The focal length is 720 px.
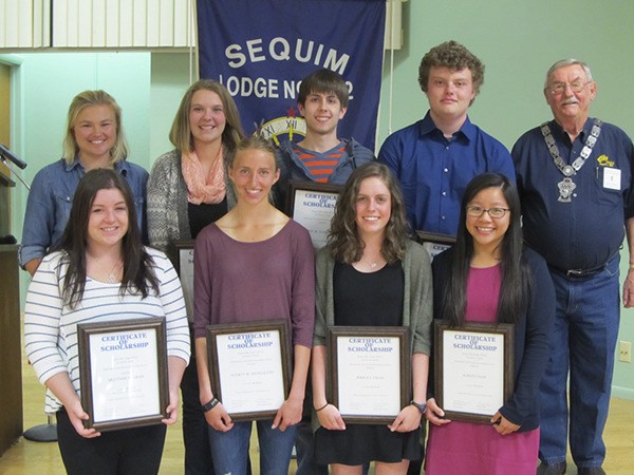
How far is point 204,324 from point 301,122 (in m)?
2.43

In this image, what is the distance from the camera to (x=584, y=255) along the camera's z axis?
10.0 ft

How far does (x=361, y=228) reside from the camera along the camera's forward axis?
7.92ft

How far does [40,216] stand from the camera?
2.77 metres

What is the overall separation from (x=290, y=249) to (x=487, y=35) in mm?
3146

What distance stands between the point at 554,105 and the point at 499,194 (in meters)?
0.94

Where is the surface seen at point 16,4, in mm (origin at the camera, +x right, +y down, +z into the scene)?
(-2392, -1854, 5691)

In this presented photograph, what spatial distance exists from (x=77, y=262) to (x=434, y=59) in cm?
153

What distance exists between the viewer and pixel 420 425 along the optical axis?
8.09 feet

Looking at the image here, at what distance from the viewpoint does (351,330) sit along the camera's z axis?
231 cm

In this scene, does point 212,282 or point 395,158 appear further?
point 395,158

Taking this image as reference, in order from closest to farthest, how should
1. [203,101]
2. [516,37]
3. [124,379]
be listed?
[124,379]
[203,101]
[516,37]

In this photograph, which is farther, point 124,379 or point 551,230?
point 551,230

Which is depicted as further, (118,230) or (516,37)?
(516,37)

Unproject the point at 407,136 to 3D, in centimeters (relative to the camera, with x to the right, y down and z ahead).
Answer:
(36, -40, 284)

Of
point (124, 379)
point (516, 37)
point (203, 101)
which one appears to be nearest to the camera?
point (124, 379)

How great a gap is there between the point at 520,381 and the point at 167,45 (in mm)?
4226

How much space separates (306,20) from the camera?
4480mm

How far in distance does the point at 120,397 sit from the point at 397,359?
0.88 m

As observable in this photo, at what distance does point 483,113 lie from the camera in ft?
16.4

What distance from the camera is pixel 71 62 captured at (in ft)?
24.3

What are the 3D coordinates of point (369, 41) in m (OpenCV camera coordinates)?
(0.33, -1.23, 4.50)

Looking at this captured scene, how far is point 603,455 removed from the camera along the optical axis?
332 cm
